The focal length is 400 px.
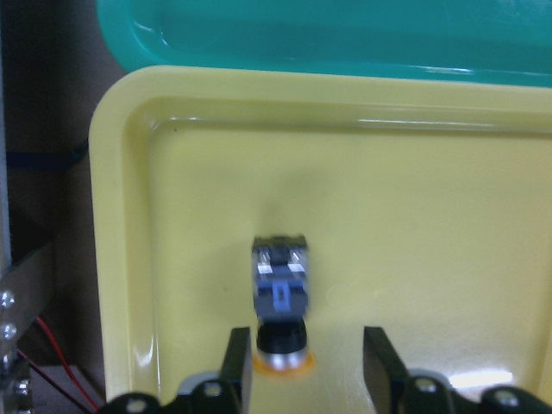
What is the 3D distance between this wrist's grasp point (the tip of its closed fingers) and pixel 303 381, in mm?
118

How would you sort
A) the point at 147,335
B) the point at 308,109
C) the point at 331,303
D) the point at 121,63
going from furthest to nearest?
the point at 331,303 > the point at 147,335 > the point at 308,109 > the point at 121,63

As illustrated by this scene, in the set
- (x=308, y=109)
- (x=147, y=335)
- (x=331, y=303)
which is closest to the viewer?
(x=308, y=109)

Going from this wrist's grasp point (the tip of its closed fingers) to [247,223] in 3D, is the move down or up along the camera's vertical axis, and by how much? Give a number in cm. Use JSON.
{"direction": "up", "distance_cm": 4.8}

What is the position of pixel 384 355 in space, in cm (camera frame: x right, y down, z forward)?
(3.4, 5.0, 13.2)

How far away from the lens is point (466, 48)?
0.241 m

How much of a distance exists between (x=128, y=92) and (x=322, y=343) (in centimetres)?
18.8

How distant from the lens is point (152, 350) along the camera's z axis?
0.236 meters

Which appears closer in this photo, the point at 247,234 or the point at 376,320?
the point at 247,234

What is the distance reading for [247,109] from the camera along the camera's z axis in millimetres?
205

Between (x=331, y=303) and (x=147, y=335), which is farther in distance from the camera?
(x=331, y=303)

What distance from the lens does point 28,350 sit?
0.230 metres

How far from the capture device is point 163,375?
24.5 centimetres

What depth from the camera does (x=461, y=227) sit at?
0.263 metres

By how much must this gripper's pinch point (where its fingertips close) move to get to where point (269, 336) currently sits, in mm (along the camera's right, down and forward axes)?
(-17, 10, 52)

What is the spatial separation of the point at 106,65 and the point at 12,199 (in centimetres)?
8.8

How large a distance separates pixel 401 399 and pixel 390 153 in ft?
0.527

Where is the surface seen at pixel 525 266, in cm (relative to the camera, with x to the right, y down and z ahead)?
(17.1, 4.4, 27.8)

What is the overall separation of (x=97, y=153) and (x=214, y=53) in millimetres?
81

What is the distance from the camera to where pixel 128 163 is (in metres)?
0.199

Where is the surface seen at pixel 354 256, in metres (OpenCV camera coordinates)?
(0.047, 0.033, 0.252)

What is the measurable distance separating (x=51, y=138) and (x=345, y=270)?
18.5 centimetres

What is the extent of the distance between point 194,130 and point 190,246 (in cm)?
6.7

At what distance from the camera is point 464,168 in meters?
0.255

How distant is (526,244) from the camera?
0.275m

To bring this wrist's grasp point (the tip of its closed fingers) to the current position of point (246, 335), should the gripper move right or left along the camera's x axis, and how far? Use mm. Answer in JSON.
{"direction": "left", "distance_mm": 24}

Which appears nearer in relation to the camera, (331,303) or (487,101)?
(487,101)
